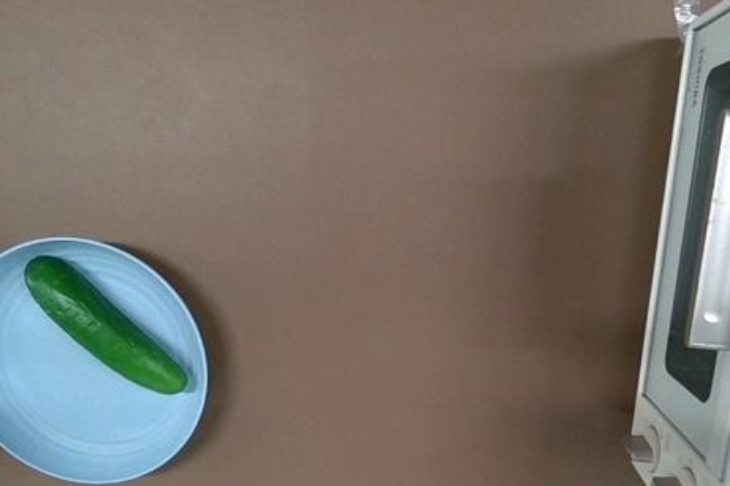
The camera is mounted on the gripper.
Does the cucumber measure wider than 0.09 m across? no
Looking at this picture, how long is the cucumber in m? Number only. 0.159
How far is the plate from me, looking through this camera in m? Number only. 0.565
